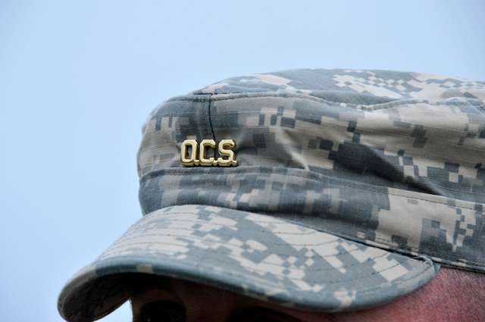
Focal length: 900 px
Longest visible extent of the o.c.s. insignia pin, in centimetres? 2.7 cm.
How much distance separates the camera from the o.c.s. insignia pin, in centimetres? 44.6 cm.
